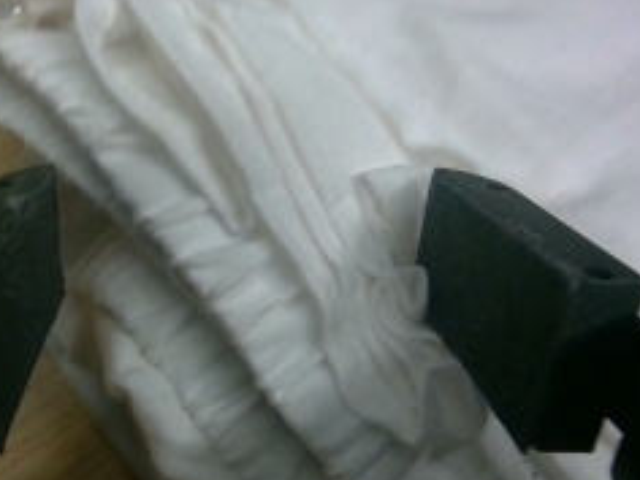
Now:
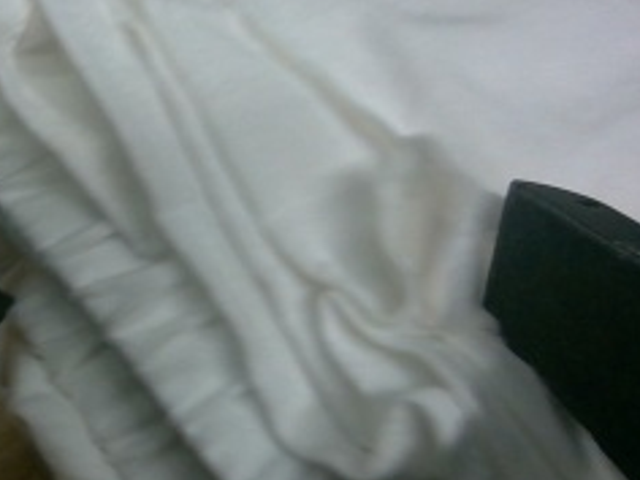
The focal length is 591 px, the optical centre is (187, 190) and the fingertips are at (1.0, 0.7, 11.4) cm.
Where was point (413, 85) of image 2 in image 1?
[445, 76]
